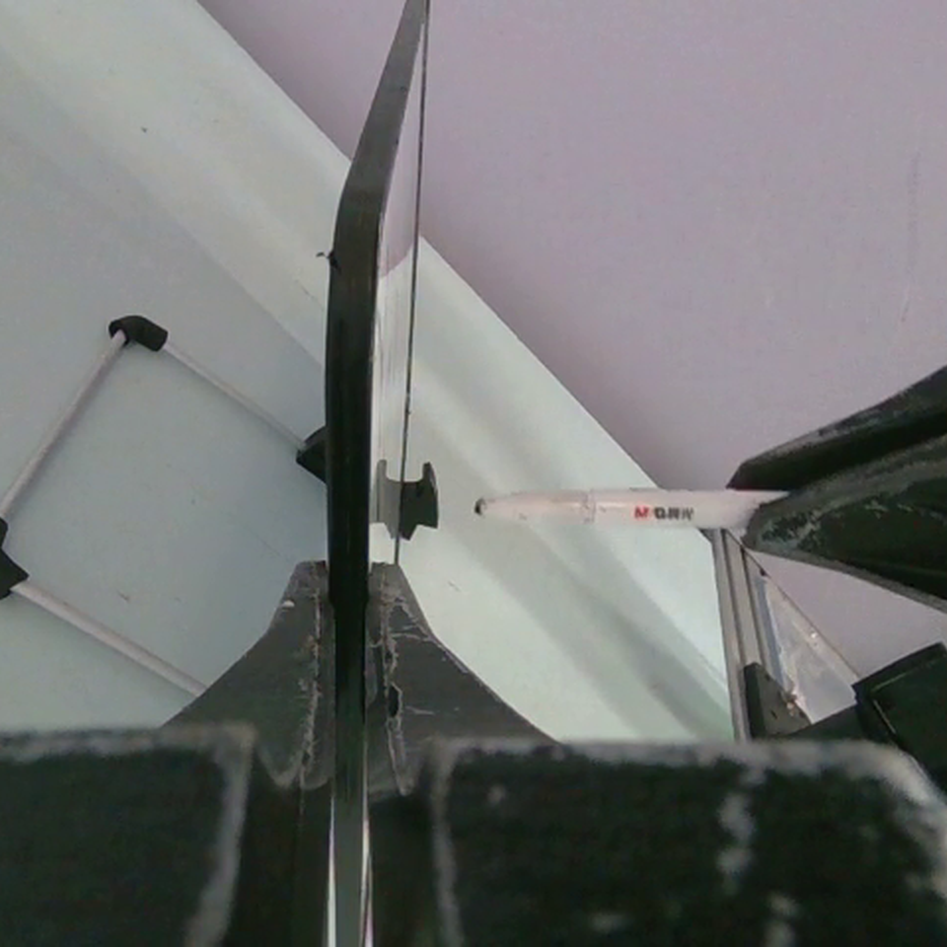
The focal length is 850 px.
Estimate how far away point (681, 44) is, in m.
0.64
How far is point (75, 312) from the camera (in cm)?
34.8
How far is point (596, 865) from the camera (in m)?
0.03
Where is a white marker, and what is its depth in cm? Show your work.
Location: (608, 508)
Edges: (476, 509), (754, 509)
Size in the image = 754 - 476 = 278 px
Actual size: about 7.3 cm
Distance = focal length * actual size / size in the image = 850 * 7.3 / 278 = 22.3 cm
